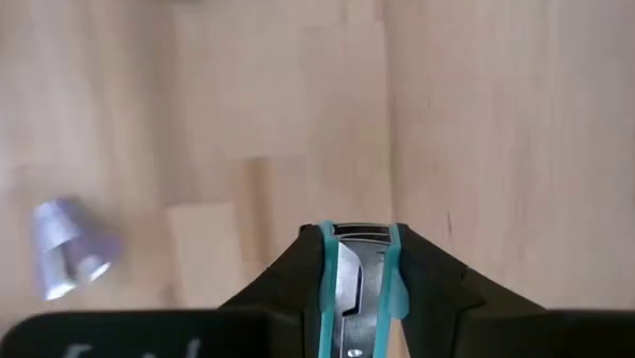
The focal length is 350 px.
**Question:** Which of these is closer to the viewer: the metal insert @ (356, 298) or pixel (177, 173)? Answer in a sentence.
**Answer:** Between the metal insert @ (356, 298) and pixel (177, 173), the lens is nearest to the metal insert @ (356, 298).

**Question:** i need the depth for pixel (269, 229)
Give it in centimeters. A rough figure will do. Answer in a sentence.
**Answer:** Seen from the camera, pixel (269, 229) lies at a depth of 21 centimeters.

**Question:** Range to pixel (24, 176), in centimeters? A rough figure will do. Answer in a sentence.
**Answer:** The estimated depth of pixel (24, 176) from the camera is 22 centimeters.

**Question:** If I'm looking through this camera, how far away is pixel (237, 212), in centimeters? A rough figure will do. Answer in a sentence.
**Answer:** The z-distance from the camera to pixel (237, 212) is 21 centimeters.

